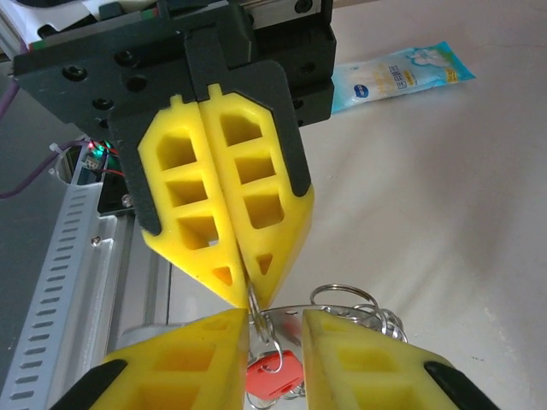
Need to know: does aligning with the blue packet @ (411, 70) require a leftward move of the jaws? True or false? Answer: false
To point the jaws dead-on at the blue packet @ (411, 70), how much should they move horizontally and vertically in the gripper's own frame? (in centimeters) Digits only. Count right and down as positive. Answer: [16.5, -3.6]
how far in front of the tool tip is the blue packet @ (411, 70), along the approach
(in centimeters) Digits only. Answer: 36.9
